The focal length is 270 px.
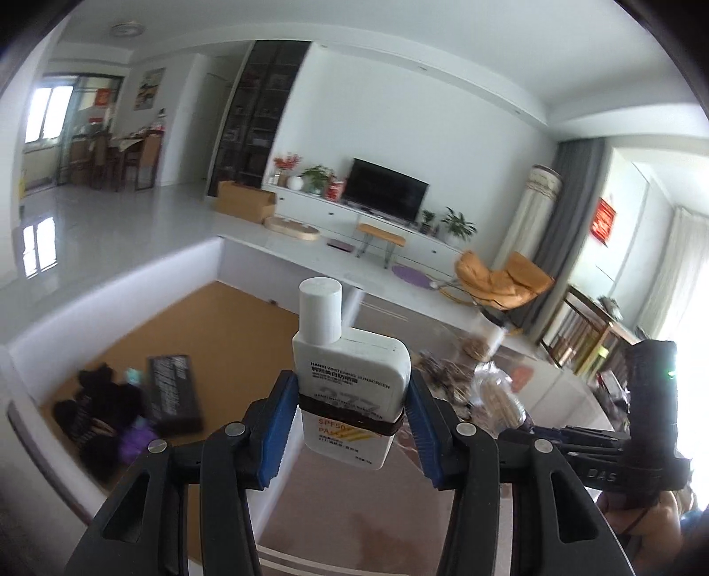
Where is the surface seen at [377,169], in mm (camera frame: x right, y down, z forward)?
(335, -1551, 2793)

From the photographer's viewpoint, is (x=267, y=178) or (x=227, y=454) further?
(x=267, y=178)

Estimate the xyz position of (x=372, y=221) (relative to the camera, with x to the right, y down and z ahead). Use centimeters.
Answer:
(26.6, -93.5, 287.2)

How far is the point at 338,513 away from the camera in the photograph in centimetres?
22.6

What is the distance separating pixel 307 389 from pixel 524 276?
2659 millimetres

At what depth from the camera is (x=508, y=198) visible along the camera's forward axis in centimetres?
264.3

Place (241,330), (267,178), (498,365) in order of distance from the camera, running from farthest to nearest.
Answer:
(267,178)
(498,365)
(241,330)

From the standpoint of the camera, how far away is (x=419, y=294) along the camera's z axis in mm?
2393

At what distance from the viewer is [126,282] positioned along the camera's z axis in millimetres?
299

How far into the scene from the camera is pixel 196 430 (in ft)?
0.80

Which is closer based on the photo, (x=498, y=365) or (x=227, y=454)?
(x=227, y=454)

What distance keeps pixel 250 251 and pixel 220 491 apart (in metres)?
0.52

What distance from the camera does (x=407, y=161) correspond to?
107.94 inches

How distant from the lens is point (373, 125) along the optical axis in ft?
8.66

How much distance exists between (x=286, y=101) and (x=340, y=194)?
4.623ft

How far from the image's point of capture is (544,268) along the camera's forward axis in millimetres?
2286

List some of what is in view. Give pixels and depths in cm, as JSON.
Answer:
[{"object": "TV", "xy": [385, 190], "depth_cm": 287.0}, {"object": "black flat case", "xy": [172, 394], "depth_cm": 24.4}, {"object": "white box", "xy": [133, 284], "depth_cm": 31.4}, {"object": "jar", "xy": [481, 338], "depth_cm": 61.3}, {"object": "white sunscreen bottle", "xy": [349, 367], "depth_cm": 10.6}]

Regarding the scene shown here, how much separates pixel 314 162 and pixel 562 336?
3.31m
